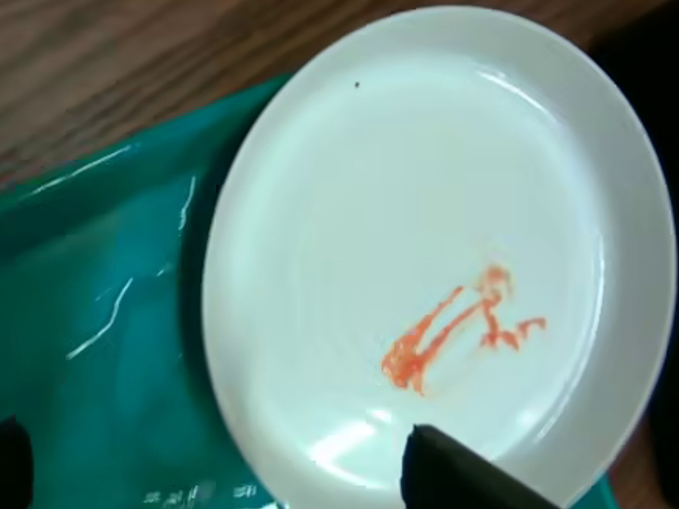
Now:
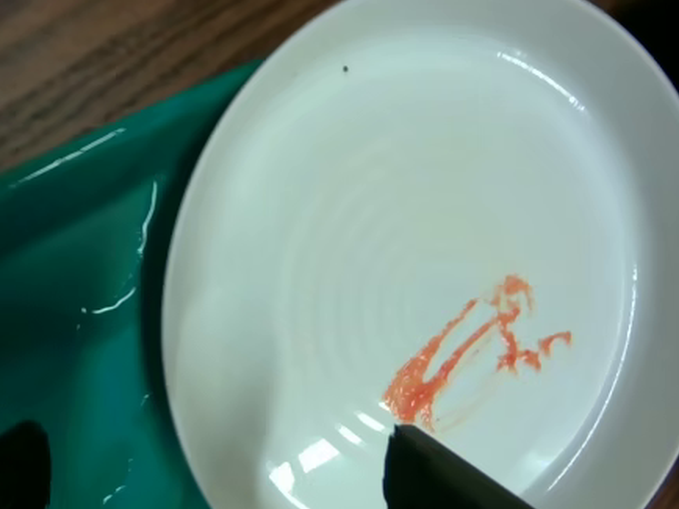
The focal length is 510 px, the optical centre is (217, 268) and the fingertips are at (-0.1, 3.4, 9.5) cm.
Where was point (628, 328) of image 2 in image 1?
[595, 315]
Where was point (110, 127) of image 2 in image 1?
[161, 127]
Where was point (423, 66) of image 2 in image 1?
[423, 84]
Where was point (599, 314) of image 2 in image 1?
[571, 302]
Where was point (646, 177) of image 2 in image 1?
[613, 186]
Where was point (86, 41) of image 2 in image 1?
[142, 55]
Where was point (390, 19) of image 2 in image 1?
[396, 44]
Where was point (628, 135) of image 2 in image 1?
[597, 149]
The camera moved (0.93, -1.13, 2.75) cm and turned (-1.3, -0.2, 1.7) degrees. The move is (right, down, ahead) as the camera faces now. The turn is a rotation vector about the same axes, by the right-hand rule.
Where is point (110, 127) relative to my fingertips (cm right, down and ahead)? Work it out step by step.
Match in image 1: (161, 127)
Lens distortion: small
With the camera's turn undone = (161, 127) rotated by (1.3, 0.2, -1.7) degrees = (158, 116)
Shift in x = 158 - 110 = 48 px
Pixels from centre = 158 - 217 = -59 px
Depth = (focal length × move right - pixels from centre × move ahead) / shift = (510 × 0.93 - (-59) × 2.75) / 48 = (474.3 - (-162.25)) / 48 = 636.55 / 48 = 13.3 cm
Right of the camera = (x - centre x) × depth / focal length = (110 - 217) × 13.3 / 510 = -2.8 cm
Down from the camera = (y - centre y) × depth / focal length = (127 - 268) × 13.3 / 510 = -3.7 cm
From the fingertips = (right, down, depth) - fingertips = (-2.8, -3.7, 13.3) - (-0.1, 3.4, 9.5) = (-2.7, -7.1, 3.8) cm
Between the fingers? no
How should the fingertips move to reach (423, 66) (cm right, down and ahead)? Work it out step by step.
Match in image 1: (423, 84)
Lens distortion: small
With the camera's turn undone = (423, 84) rotated by (1.3, 0.2, -1.7) degrees = (421, 64)
Shift in x = 421 - 423 = -2 px, too small to triangulate
Depth by eye ≈ 15.8 cm
Right of the camera = (x - centre x) × depth / focal length = (423 - 217) × 15.8 / 510 = 6.4 cm
Down from the camera = (y - centre y) × depth / focal length = (66 - 268) × 15.8 / 510 = -6.3 cm
From the fingertips = (right, down, depth) - fingertips = (6.4, -6.3, 15.8) - (-0.1, 3.4, 9.5) = (6.5, -9.7, 6.3) cm
Between the fingers? no
